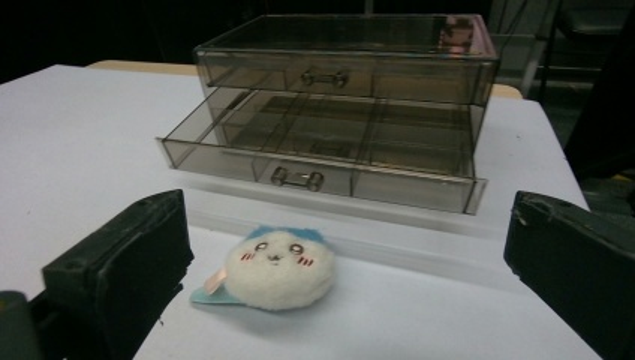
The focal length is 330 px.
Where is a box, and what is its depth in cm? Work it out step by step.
Location: (346, 140)
Edges: (201, 80), (482, 115)
Size in pixels = sqrt((482 - 201)^2 + (115 - 80)^2) = 283 px
Physical size ≈ 23.1 cm
Depth = focal length * physical size / size in pixels = 330 * 23.1 / 283 = 26.9 cm
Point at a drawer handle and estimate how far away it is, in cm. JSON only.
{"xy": [283, 177], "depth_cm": 21.7}
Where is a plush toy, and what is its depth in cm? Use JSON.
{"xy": [274, 276], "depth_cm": 17.4}
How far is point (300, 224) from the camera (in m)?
0.25
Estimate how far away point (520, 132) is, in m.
0.34
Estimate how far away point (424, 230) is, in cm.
23.5
